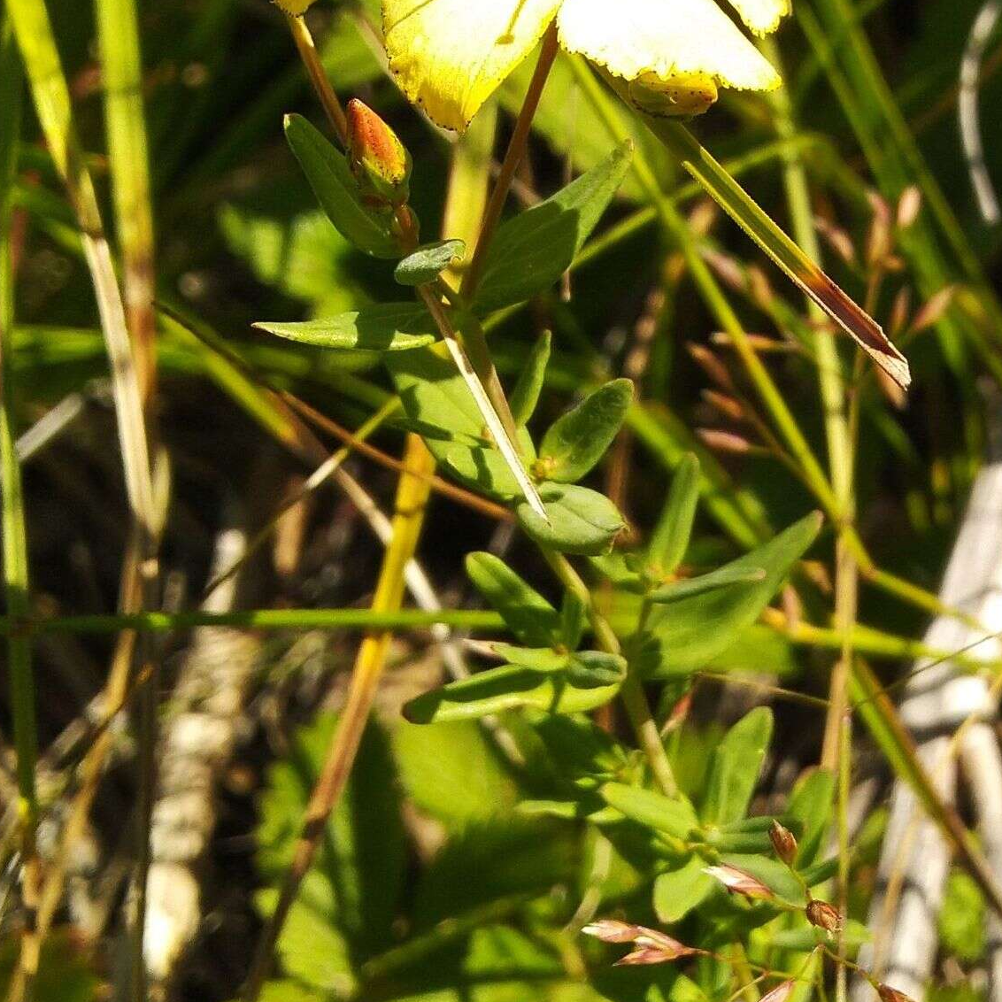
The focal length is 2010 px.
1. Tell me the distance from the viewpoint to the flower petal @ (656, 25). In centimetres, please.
9.5 centimetres
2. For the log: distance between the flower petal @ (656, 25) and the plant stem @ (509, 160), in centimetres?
1.0 centimetres
